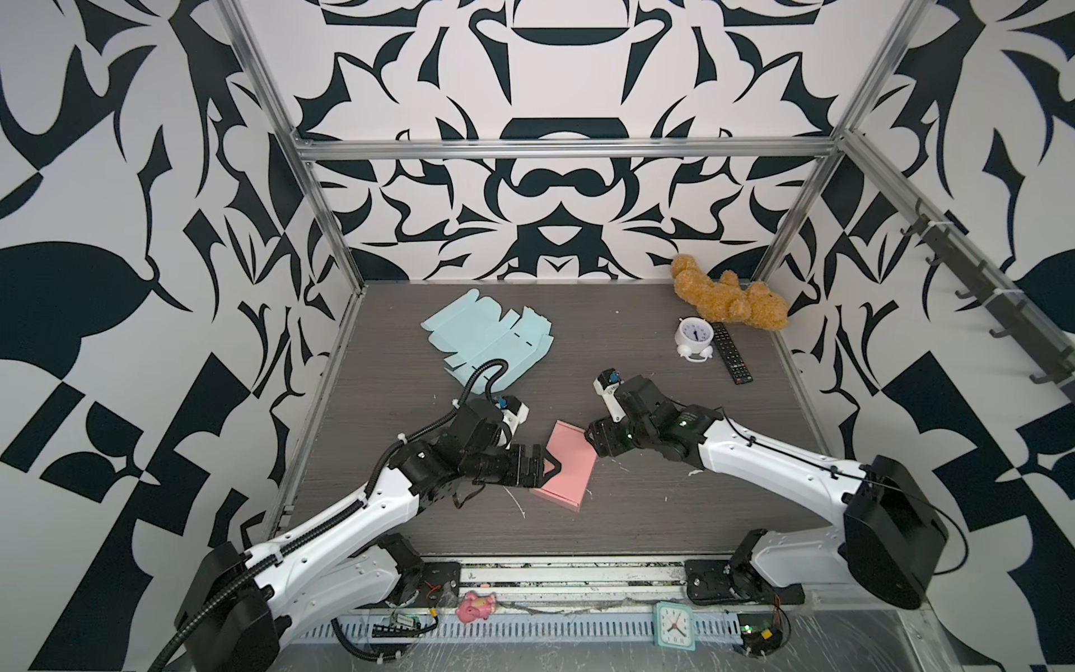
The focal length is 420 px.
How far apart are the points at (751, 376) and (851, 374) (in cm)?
19.7
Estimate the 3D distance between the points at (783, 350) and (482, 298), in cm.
83.4
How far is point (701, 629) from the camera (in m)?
0.718
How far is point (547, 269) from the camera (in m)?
1.254
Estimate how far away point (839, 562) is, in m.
0.494
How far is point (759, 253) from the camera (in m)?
1.216
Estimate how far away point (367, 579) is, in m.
0.586
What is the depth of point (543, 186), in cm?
104.4
